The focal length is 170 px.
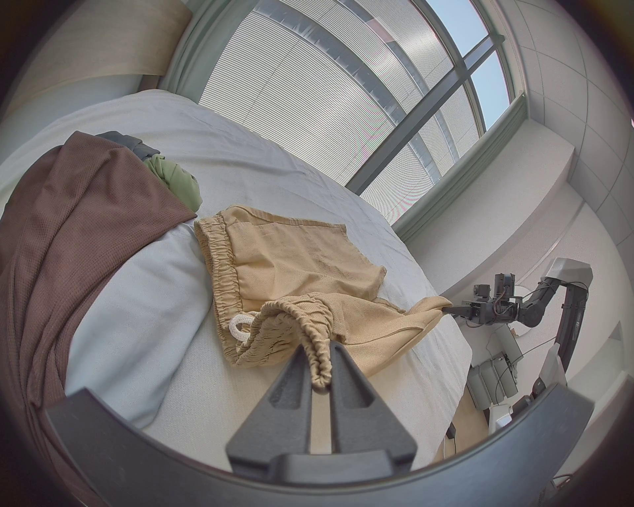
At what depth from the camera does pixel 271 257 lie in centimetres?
26.5

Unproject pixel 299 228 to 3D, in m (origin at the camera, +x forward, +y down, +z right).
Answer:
(0.399, -0.061, -0.038)

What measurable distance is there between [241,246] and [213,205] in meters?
0.151

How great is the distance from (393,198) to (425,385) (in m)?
1.665

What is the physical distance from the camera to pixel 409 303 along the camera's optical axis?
52.2 cm

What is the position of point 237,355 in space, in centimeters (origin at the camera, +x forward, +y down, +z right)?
(13.0, 9.0, -6.9)

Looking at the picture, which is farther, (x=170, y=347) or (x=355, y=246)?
(x=355, y=246)

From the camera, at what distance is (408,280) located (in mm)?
710

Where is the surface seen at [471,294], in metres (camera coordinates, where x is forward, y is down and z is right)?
(1.778, 0.543, 2.088)

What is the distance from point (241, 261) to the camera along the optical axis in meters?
0.190

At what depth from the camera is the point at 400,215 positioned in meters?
1.799

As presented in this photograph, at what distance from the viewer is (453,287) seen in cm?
166.1

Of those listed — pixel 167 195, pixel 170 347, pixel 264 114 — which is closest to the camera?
pixel 170 347

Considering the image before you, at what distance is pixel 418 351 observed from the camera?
38.1 centimetres

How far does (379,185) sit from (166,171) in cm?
160.4

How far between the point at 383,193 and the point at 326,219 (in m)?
1.252

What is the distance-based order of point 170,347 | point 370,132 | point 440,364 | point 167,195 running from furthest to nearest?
point 370,132 → point 440,364 → point 167,195 → point 170,347

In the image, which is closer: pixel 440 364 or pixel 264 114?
pixel 440 364

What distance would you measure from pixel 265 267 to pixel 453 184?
2.162 meters

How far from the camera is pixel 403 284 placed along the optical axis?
623 millimetres

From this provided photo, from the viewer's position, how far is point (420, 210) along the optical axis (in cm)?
167.1

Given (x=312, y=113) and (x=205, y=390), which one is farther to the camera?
(x=312, y=113)

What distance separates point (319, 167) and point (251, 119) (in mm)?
623
